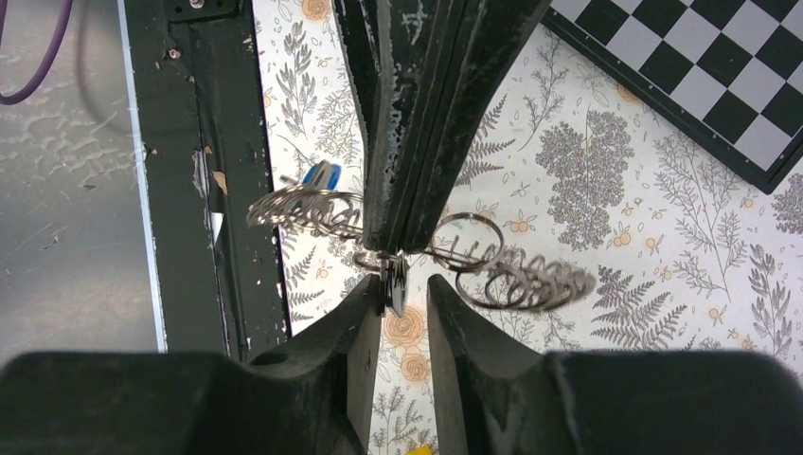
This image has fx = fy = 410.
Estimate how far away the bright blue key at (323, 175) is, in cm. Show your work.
Real size ≈ 3.0 cm
Endpoints: (308, 171), (338, 180)
Size in the image = sqrt((338 - 308)^2 + (180 - 171)^2) = 31 px
Depth = focal length * real size / size in the image = 410 * 3.0 / 31 = 39.7 cm
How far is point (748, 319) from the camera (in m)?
0.379
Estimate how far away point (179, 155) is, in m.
0.394
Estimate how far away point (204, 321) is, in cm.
39.6
